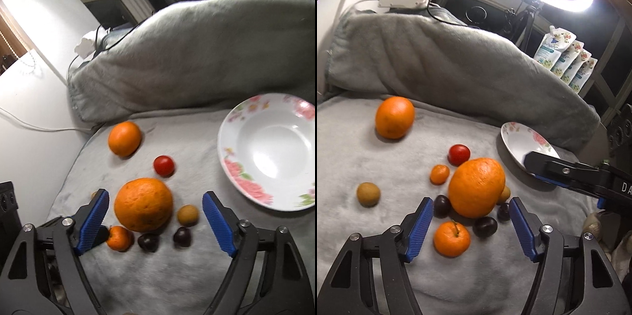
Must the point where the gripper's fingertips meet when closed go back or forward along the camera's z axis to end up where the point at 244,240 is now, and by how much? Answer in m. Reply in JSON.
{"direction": "back", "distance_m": 0.072}

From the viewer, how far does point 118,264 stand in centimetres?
16.7

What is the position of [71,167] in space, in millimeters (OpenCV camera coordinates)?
(-276, 33, 420)

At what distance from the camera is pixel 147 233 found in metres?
0.182

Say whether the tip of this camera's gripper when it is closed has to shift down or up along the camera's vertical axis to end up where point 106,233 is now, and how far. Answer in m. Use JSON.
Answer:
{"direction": "down", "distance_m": 0.040}

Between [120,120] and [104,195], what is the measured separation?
0.342 meters

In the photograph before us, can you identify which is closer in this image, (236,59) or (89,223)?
(89,223)

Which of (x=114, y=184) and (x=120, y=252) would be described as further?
(x=114, y=184)

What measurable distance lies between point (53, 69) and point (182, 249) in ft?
1.816

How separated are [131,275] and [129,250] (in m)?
0.037

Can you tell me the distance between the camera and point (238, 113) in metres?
0.192

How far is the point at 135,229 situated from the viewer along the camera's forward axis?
0.528 feet

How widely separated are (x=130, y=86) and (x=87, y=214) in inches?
10.88

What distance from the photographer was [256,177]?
0.476 feet

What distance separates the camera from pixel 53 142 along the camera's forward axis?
0.372 meters

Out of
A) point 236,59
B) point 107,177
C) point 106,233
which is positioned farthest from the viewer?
point 107,177

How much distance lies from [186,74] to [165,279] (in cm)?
29.2

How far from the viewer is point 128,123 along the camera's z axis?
0.291 meters

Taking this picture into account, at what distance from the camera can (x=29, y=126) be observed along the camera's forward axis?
302mm

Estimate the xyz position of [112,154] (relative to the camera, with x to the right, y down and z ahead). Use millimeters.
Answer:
(-107, -7, 340)

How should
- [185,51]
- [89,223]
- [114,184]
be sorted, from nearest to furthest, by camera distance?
[89,223], [185,51], [114,184]

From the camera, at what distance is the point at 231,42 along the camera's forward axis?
137 mm

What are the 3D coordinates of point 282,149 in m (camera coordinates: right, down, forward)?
(0.165, -0.009, 0.146)

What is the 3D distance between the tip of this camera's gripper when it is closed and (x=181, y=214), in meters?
0.054

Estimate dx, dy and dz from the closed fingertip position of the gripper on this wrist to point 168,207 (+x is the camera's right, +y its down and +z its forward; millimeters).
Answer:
(14, 23, 31)

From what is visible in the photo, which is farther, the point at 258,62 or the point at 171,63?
the point at 171,63

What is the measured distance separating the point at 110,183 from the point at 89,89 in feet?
0.892
